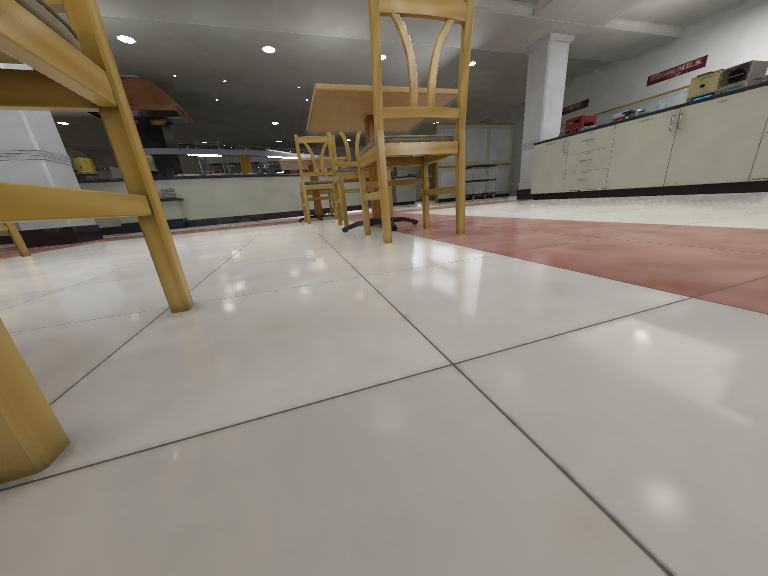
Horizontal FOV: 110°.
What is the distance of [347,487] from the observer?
0.19 metres

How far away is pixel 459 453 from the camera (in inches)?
8.24

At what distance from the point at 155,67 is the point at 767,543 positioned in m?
6.92

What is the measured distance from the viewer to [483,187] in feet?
27.39

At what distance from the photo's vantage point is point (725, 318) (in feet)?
1.22

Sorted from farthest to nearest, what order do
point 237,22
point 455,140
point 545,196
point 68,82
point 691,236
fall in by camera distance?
point 545,196, point 237,22, point 455,140, point 691,236, point 68,82

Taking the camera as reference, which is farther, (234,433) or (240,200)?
(240,200)

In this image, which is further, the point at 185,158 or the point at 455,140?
the point at 185,158

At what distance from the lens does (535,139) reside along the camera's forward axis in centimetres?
471.3

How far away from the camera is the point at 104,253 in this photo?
181.2cm

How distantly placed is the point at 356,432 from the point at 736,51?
7.54 metres

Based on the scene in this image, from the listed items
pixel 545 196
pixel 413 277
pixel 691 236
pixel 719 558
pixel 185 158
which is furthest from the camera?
pixel 185 158

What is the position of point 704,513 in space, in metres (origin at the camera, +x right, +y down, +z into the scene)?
(0.190, 0.134, 0.160)

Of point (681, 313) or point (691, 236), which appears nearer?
point (681, 313)

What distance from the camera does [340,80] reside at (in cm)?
541.9

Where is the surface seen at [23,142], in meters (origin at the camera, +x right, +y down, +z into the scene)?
(-3.683, -1.486, 2.753)

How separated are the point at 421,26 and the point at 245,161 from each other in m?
4.04

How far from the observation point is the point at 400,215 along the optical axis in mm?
3335

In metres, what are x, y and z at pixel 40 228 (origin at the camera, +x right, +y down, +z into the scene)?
(-3.775, -0.654, 2.962)

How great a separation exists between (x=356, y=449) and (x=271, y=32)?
5374 mm

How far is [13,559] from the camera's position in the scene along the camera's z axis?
0.542 ft

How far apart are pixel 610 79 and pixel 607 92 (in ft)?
0.74

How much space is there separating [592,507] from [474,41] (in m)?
5.83
